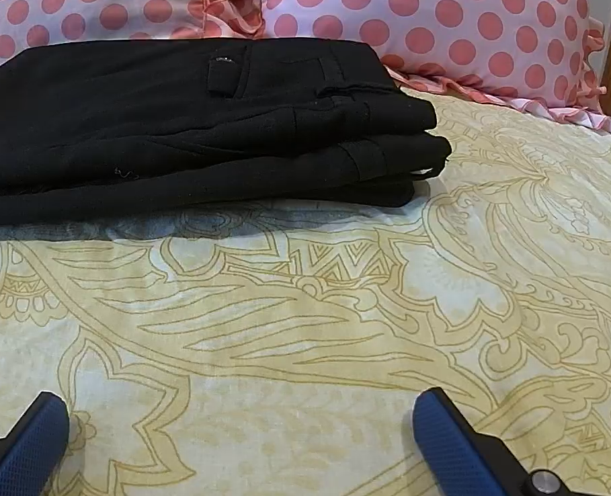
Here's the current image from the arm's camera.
Prompt: If you measured from the camera, would the point at (457, 148) or the point at (376, 472) be closer?
A: the point at (457, 148)
B: the point at (376, 472)
Response: B

Prompt: Work out how far the point at (546, 371) is from the camera's viewpoint.
A: 8 centimeters
B: 13 centimeters
Response: B

Prompt: Depth estimate for the point at (85, 160), please.
A: 16 centimeters
B: 8 centimeters
Response: A

Prompt: Estimate, in the real 3D scene, the distance from the point at (321, 80) to the point at (85, 160).
A: 15 centimeters
B: 7 centimeters
C: 10 centimeters
D: 5 centimeters
Response: A

